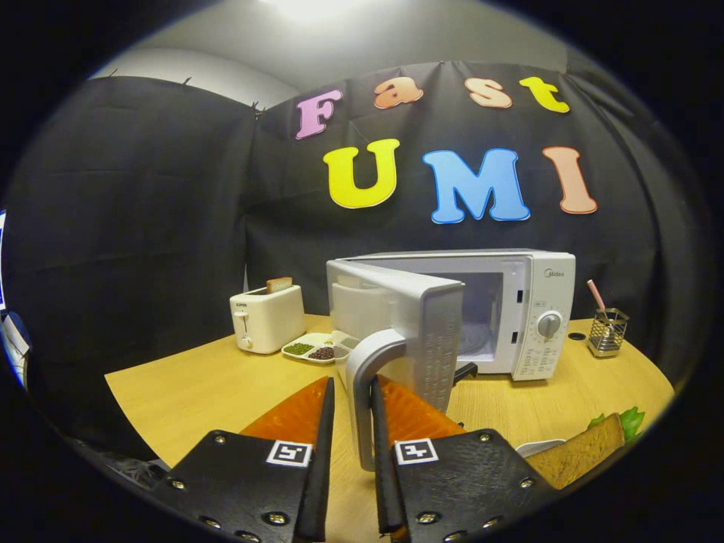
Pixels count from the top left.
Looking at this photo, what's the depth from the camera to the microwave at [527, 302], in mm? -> About 300 millimeters.
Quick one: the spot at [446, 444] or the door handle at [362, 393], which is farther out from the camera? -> The door handle at [362, 393].
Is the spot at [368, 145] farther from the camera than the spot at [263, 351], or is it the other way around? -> The spot at [368, 145].
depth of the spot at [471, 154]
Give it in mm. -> About 695 millimeters.
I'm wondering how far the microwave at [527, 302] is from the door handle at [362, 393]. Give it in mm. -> About 298 millimeters.
